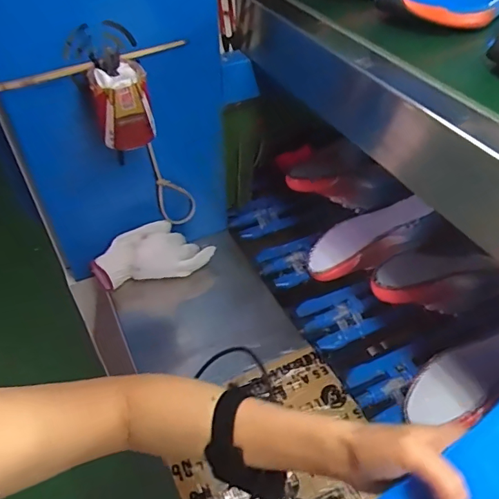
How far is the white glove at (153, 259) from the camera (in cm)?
74.7
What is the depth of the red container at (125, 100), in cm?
56.8
